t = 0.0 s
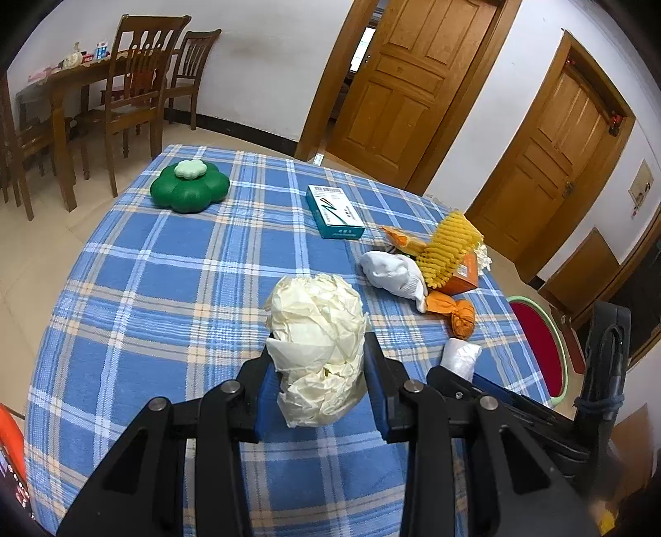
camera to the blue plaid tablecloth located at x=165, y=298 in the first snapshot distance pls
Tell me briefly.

Depth: 0.173 metres.

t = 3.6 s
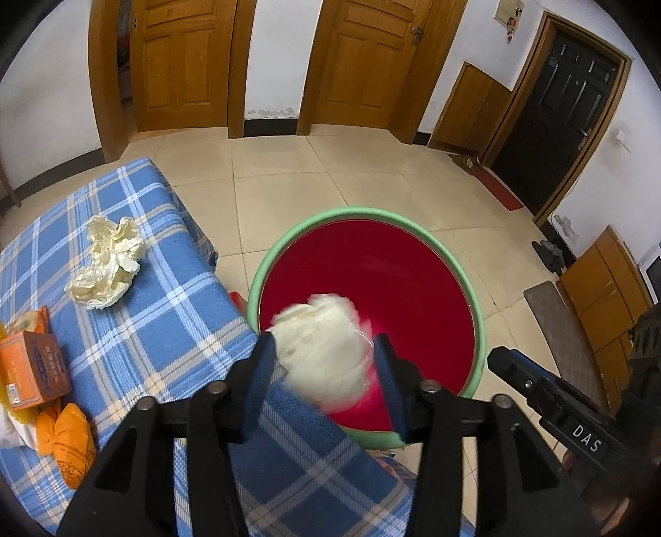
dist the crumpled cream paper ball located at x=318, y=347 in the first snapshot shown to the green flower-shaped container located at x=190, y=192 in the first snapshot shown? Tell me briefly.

Estimated: 0.226 metres.

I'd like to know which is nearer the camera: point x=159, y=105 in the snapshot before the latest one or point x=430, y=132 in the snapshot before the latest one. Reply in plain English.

Going with point x=159, y=105 in the snapshot before the latest one.

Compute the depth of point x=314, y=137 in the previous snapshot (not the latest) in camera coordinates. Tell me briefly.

Around 1.714 metres.

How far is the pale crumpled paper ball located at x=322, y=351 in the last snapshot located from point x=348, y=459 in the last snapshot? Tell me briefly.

~0.071 metres

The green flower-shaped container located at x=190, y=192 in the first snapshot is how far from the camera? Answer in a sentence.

The green flower-shaped container located at x=190, y=192 in the first snapshot sits about 0.231 metres away.

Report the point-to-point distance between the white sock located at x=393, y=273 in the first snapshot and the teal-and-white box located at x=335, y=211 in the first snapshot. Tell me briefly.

Around 0.116 metres, point to point.

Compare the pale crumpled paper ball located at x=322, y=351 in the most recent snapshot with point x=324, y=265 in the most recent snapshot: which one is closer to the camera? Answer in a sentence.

The pale crumpled paper ball located at x=322, y=351 in the most recent snapshot is closer.

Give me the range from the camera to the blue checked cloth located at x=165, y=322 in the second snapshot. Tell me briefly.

About 0.148 metres.

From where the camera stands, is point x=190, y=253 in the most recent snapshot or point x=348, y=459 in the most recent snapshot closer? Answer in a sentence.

It's point x=348, y=459 in the most recent snapshot.

